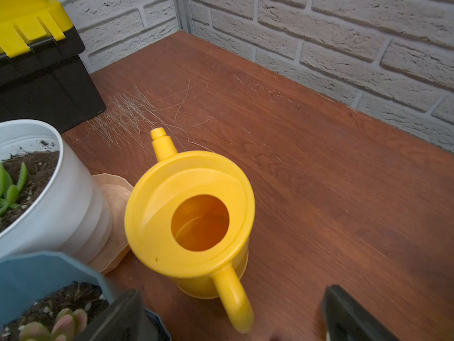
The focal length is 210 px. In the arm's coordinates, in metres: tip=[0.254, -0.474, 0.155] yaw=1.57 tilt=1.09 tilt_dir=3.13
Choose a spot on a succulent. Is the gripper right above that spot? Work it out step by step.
Succulent: pixel (62, 336)
Spot straight below the gripper: (233, 303)
Error right in the picture ≈ -0.115 m
Error up in the picture ≈ -0.014 m
Picture right, in the arm's axes = (cos(yaw), sin(yaw)) = (cos(1.57), sin(1.57)) = (0.001, 1.000)
Picture up, in the arm's axes = (-sin(yaw), cos(yaw)) = (-1.000, 0.001)
Move = error right × picture right + error up × picture up = -0.115 × (0.001, 1.000) + (-0.014) × (-1.000, 0.001) = (0.014, -0.115) m
Target = tip + move = (0.254, -0.474) + (0.014, -0.115) = (0.268, -0.589) m
Length of the move = √(0.014² + (-0.115)²) = 0.116 m
Lined up (within 0.02 m)? 0.116 ≥ 0.02, so no
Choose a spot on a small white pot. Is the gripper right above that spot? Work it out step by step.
Small white pot: pixel (66, 222)
Spot straight below the gripper: (233, 303)
Error right in the picture ≈ -0.141 m
Error up in the picture ≈ 0.059 m
Picture right, in the arm's axes = (cos(yaw), sin(yaw)) = (cos(1.57), sin(1.57)) = (0.001, 1.000)
Picture up, in the arm's axes = (-sin(yaw), cos(yaw)) = (-1.000, 0.001)
Move = error right × picture right + error up × picture up = -0.141 × (0.001, 1.000) + 0.059 × (-1.000, 0.001) = (-0.059, -0.141) m
Target = tip + move = (0.254, -0.474) + (-0.059, -0.141) = (0.195, -0.615) m
Length of the move = √((-0.059)² + (-0.141)²) = 0.153 m
Lined up (within 0.02 m)? 0.153 ≥ 0.02, so no
